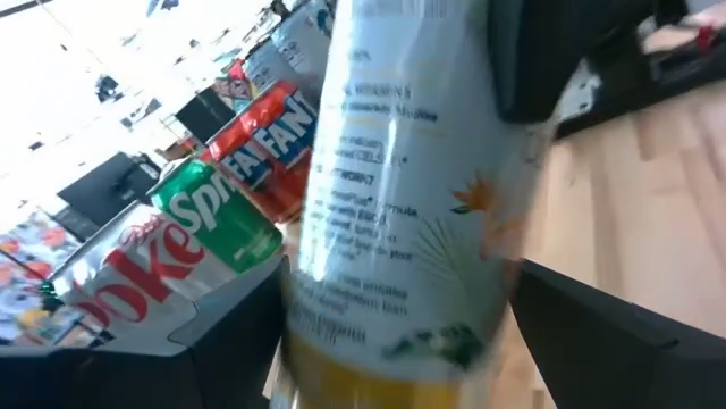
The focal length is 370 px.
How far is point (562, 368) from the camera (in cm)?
8.0
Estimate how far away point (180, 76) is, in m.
4.93
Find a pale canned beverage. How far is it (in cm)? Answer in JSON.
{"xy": [301, 35], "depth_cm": 31.6}
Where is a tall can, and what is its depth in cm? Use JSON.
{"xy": [424, 168], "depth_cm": 6.7}
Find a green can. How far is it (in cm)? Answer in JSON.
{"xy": [195, 194], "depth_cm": 31.5}
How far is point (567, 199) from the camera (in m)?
0.38
